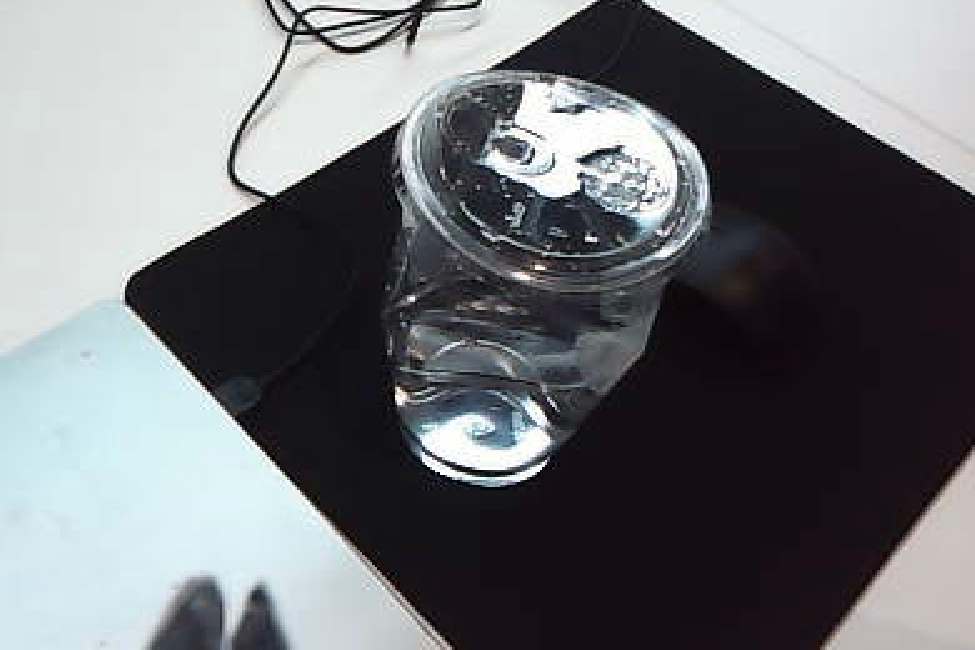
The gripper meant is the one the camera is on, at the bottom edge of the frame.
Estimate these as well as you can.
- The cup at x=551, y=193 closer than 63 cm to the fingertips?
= yep
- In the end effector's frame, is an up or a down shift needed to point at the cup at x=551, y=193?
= down
